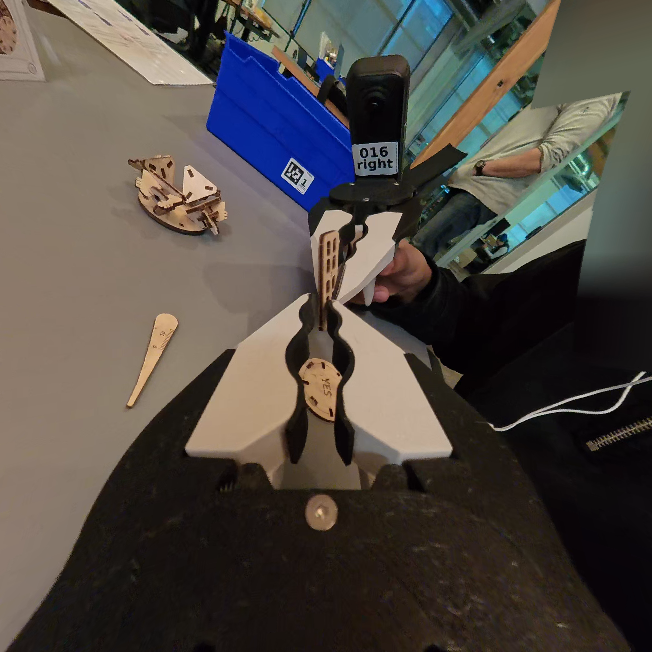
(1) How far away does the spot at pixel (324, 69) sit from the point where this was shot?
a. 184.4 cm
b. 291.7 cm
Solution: a. 184.4 cm
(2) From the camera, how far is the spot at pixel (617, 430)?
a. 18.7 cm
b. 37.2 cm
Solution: a. 18.7 cm
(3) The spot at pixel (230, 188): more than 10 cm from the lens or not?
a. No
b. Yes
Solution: b. Yes
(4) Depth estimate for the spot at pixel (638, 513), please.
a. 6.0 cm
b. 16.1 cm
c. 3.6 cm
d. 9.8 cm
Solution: b. 16.1 cm
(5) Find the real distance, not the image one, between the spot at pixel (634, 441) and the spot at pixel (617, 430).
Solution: 1.0 cm
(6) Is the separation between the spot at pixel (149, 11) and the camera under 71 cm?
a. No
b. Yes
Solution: a. No
